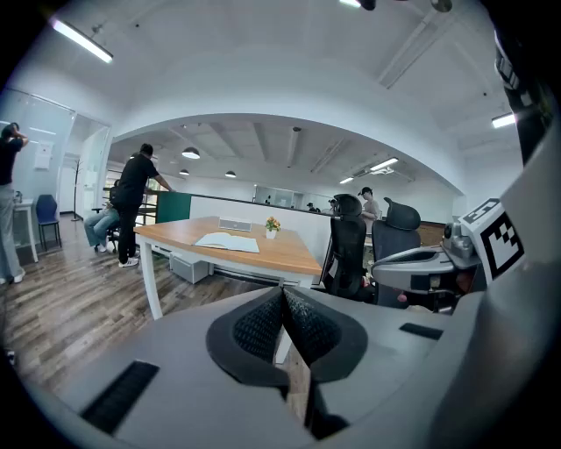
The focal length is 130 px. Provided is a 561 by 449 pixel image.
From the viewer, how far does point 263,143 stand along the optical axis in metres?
4.59

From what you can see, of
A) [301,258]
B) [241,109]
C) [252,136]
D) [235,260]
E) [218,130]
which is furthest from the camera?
[252,136]

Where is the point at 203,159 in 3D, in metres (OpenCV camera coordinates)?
(-3.470, -2.966, 5.205)

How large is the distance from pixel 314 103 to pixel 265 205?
155.1 centimetres

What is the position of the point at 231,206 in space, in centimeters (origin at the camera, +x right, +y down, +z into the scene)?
(-57.1, -21.0, 151.0)

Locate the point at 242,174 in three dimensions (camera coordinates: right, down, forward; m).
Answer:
(-1.753, -2.292, 5.827)

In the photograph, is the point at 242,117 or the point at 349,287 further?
the point at 242,117

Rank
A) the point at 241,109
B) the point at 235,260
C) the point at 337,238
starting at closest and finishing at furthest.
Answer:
the point at 235,260, the point at 337,238, the point at 241,109

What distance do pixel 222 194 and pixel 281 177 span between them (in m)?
2.89

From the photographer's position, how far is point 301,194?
6.12m

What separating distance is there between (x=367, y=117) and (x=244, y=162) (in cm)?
538.6

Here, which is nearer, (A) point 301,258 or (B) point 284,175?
(A) point 301,258

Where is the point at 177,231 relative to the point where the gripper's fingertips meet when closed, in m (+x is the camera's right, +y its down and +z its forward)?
(-0.597, -0.009, 0.542)

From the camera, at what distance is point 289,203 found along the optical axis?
20.498ft

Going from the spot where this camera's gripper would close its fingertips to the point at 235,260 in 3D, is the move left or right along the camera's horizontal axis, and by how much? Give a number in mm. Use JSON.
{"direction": "left", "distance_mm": 196}

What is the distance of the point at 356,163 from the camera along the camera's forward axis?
461.6 centimetres

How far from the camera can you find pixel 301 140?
13.301ft

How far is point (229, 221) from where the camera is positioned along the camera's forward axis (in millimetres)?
972

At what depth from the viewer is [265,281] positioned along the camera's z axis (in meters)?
1.69

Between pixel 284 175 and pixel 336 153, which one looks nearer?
pixel 336 153

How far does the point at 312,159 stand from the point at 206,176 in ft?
16.03

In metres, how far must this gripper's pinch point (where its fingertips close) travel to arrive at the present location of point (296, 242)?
0.86

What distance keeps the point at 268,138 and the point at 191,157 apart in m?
2.65

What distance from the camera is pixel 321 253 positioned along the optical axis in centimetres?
157.3

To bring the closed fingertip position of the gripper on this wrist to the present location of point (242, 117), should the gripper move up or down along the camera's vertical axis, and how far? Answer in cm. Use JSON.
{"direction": "up", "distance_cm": 153.2}

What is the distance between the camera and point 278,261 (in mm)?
545

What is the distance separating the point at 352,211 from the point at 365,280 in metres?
0.58
